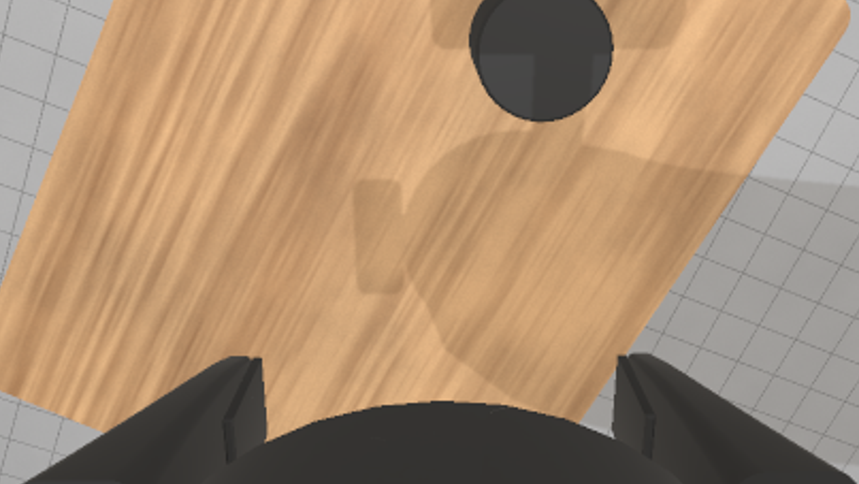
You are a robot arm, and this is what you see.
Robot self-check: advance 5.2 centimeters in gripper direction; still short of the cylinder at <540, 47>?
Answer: yes
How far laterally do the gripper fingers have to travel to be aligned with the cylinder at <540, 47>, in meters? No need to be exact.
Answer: 0.03 meters to the right
